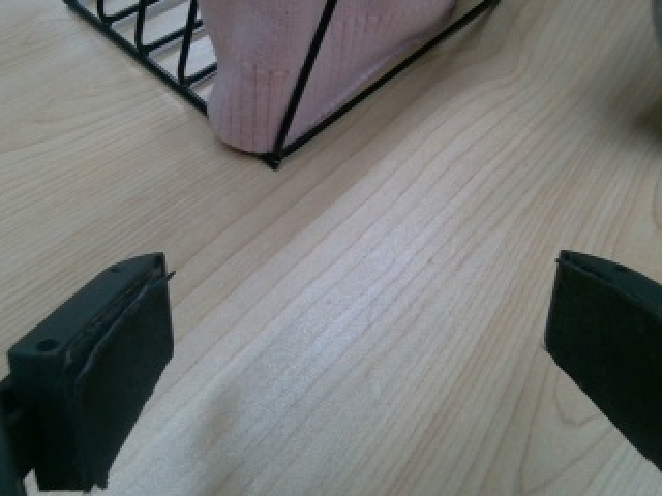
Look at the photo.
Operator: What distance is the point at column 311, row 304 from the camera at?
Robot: The point at column 311, row 304 sits 161 mm from the camera.
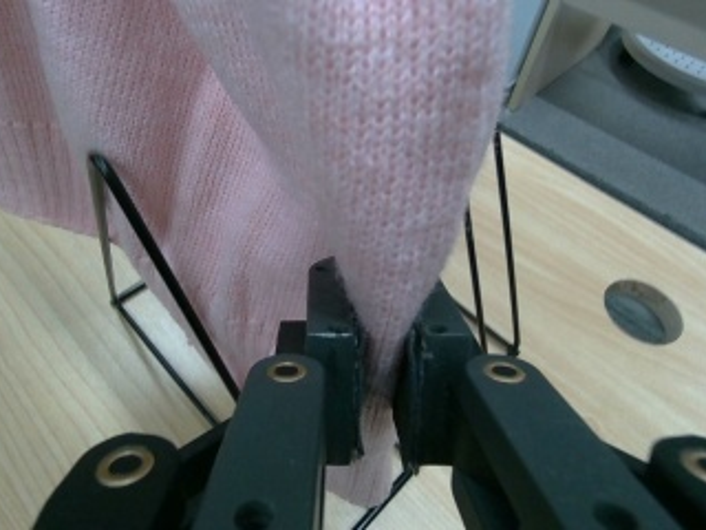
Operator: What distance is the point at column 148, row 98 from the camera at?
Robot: The point at column 148, row 98 sits 119 mm from the camera.
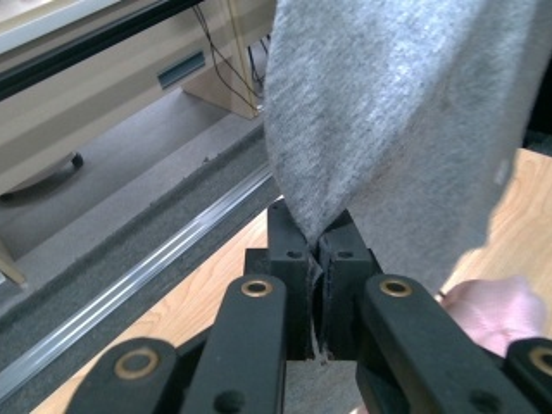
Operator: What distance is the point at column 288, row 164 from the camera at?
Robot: The point at column 288, row 164 sits 92 mm from the camera.
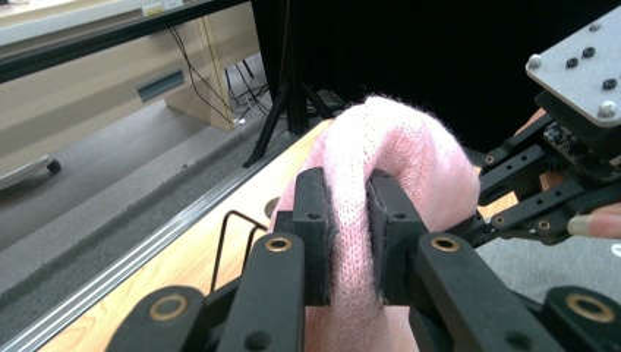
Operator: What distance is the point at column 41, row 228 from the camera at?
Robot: The point at column 41, row 228 sits 1249 mm from the camera.
